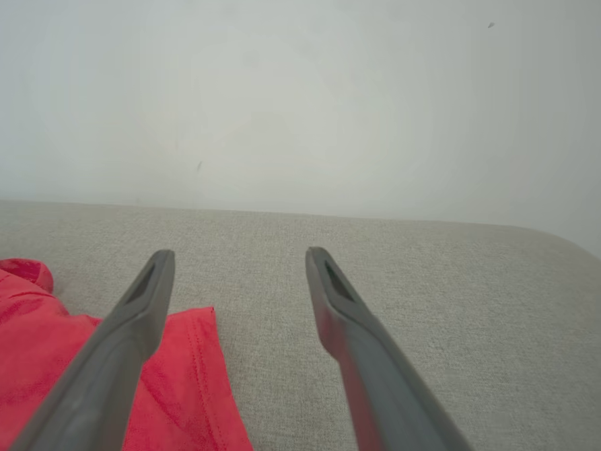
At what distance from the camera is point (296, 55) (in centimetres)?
44.8

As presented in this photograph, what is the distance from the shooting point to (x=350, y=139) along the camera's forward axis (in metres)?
0.50

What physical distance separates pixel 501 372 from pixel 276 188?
0.39 metres

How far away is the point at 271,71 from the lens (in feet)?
1.50

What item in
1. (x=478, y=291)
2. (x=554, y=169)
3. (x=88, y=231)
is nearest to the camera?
(x=478, y=291)

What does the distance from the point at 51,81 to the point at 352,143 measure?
18.19 inches

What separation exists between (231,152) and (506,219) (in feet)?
1.44

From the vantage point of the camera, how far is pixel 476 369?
22.2 centimetres

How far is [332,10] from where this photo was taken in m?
0.43

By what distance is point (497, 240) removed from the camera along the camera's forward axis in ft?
1.26

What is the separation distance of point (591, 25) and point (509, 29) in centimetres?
9.5

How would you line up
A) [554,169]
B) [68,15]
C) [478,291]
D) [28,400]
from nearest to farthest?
[28,400], [478,291], [68,15], [554,169]

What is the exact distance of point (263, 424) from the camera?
0.17 m

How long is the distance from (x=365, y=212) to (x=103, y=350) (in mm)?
509

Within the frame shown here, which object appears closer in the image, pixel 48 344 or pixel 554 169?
pixel 48 344

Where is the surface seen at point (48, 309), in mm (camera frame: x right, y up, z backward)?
(-157, -52, -181)

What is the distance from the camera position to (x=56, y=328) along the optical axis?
17.1 cm

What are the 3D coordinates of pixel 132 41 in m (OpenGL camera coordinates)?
(-0.230, 0.254, -0.436)

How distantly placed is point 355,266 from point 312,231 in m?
0.07

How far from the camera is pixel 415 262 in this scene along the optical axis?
32.4cm

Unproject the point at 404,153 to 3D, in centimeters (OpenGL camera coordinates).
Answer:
(14.8, 10.3, -50.7)

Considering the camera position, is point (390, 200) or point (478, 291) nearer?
point (478, 291)
